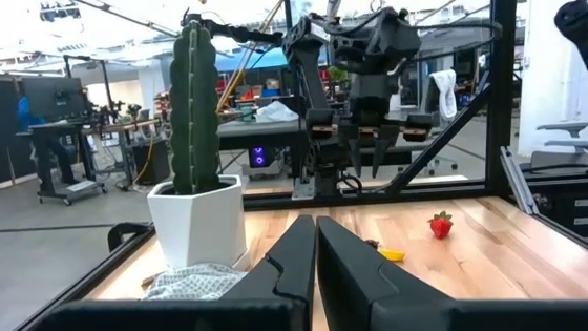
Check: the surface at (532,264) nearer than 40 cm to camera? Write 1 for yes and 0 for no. 0
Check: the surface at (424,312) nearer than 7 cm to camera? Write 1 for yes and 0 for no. 1
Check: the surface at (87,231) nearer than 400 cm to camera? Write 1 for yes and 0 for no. 1
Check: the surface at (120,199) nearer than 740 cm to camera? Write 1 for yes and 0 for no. 1
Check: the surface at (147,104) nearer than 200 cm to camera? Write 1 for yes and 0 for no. 0
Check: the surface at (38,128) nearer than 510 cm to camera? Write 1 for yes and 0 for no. 1
